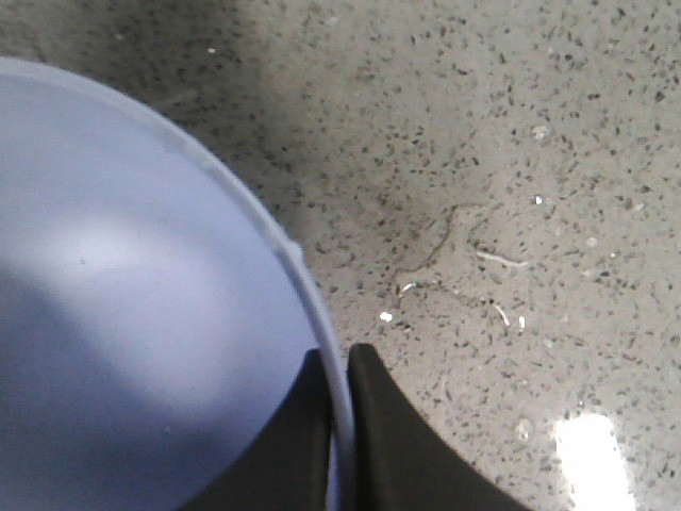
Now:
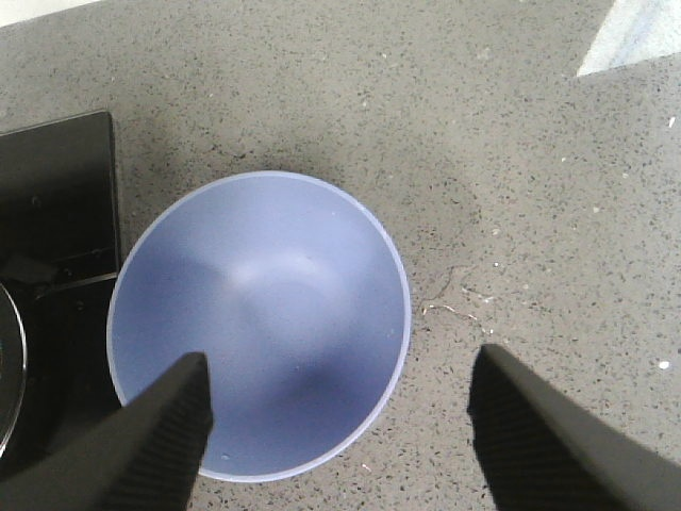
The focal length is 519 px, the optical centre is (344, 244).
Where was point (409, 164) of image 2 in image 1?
out of view
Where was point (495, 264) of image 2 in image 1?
[535, 199]
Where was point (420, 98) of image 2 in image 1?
out of view
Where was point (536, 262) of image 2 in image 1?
[615, 192]
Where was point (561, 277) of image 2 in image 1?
[660, 221]
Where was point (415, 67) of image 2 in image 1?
out of view
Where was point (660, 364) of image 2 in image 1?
out of view
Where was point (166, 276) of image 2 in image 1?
out of view
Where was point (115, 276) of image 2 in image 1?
out of view
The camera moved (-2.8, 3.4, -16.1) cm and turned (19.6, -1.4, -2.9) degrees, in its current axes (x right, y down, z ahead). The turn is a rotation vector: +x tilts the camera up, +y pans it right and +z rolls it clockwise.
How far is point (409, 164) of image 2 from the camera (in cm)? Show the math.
Match in image 1: out of view, so can't triangulate
Estimated depth ≈ 35.2 cm
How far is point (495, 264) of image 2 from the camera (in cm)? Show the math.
Match in image 1: (535, 199)
Lens distortion: small
With the camera's turn undone = (535, 199) rotated by (-19.6, 1.4, 2.9) degrees = (554, 391)
Shift in y = 391 − 264 = 127 px
Pixels from centre = 391 − 244 = 147 px
Depth = (focal length × move down − pixels from centre × move ahead) ÷ shift = (519 × 3.4 − 147 × (-16.1)) ÷ 127 = (1764.6 − (-2366.7)) ÷ 127 = 4131.3 ÷ 127 = 32.5 cm
